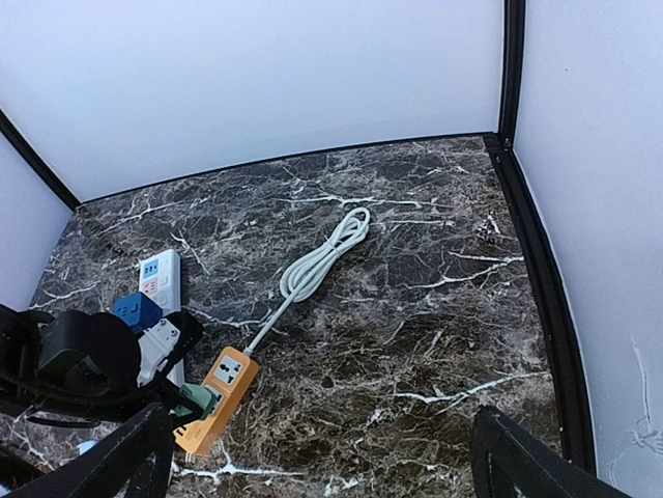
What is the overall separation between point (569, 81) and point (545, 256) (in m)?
0.278

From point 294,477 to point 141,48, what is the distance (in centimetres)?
76.9

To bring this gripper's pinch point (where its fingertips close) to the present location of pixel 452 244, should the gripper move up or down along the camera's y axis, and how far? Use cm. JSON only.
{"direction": "up", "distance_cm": 6.0}

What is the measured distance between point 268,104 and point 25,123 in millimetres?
704

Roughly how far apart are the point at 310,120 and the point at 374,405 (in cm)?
53.9

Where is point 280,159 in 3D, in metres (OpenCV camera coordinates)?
(-0.088, -0.194, 0.741)

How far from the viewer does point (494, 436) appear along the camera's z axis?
0.258 feet

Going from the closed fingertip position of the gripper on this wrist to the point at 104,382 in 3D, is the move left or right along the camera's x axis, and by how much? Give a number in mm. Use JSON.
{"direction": "left", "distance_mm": 164}

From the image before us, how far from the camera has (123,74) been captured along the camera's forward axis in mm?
603

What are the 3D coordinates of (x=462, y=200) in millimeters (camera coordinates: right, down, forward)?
(235, -82, 558)

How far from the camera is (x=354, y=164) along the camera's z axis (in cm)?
67.2

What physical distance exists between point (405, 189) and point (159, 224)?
519 mm

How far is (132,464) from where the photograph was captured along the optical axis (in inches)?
2.70

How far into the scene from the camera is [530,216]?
21.76 inches

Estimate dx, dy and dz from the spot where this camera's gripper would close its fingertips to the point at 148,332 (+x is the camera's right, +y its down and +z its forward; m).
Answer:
(-0.181, 0.034, 0.241)

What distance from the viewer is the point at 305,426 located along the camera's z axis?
413 millimetres

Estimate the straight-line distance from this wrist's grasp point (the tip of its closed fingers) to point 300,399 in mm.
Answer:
373

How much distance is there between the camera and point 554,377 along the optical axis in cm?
37.0

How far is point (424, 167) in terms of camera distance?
62.2 cm

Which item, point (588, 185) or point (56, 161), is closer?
point (588, 185)

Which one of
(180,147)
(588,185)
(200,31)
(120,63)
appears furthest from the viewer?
(180,147)

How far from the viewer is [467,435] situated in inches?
14.04

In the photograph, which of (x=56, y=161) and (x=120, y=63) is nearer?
(x=120, y=63)

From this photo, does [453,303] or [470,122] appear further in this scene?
[470,122]

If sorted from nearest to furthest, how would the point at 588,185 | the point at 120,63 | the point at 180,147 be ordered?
1. the point at 588,185
2. the point at 120,63
3. the point at 180,147

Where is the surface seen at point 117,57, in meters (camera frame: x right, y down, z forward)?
(-0.417, -0.392, 0.571)

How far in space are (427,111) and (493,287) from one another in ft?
1.233
